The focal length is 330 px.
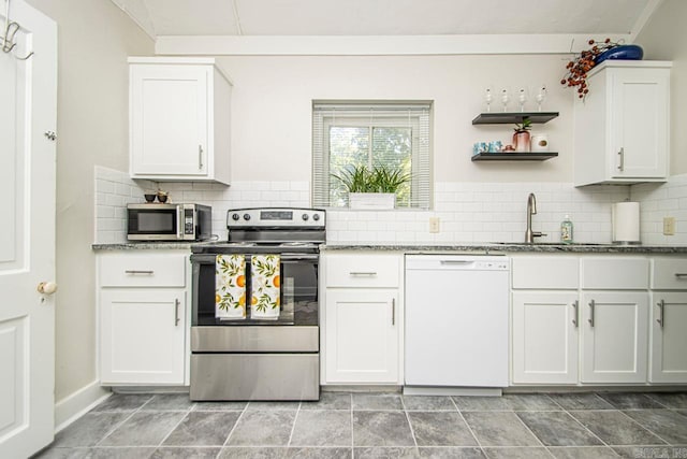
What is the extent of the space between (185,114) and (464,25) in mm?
2211

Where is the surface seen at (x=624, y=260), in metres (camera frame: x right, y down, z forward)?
(1.74, 0.19, 2.03)

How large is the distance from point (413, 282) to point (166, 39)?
2.68 metres

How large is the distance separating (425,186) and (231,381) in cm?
206

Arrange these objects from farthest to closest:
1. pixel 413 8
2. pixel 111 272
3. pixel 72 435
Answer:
pixel 413 8
pixel 111 272
pixel 72 435

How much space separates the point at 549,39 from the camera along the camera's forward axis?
8.50 ft

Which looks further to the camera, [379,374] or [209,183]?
[209,183]

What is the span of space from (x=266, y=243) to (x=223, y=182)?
0.62 metres

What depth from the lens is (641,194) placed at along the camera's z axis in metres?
2.55

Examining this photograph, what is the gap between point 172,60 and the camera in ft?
7.52

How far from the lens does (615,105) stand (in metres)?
2.34

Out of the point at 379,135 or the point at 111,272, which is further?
the point at 379,135

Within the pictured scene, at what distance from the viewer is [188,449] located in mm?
1557

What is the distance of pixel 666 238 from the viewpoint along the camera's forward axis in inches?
92.3

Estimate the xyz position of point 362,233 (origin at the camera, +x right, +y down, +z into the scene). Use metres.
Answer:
(0.15, 0.04, 2.68)

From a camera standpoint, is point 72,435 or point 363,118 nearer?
point 72,435

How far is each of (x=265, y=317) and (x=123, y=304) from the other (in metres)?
0.88

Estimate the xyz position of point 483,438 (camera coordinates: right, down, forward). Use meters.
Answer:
(0.71, 1.05, 1.66)

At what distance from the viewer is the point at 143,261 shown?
2.01 metres

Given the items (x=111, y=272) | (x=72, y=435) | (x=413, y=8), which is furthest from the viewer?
(x=413, y=8)

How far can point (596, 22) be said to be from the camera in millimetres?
2521

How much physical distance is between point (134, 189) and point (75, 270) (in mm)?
736

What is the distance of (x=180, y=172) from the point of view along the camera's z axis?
233cm
